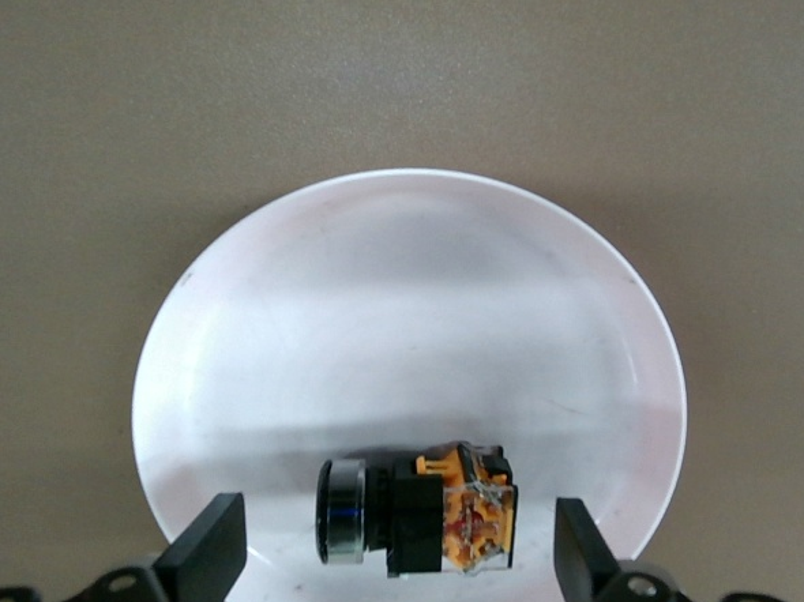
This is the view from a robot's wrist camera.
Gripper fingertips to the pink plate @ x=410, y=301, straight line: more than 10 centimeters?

No

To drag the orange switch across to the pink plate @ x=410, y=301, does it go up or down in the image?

Up

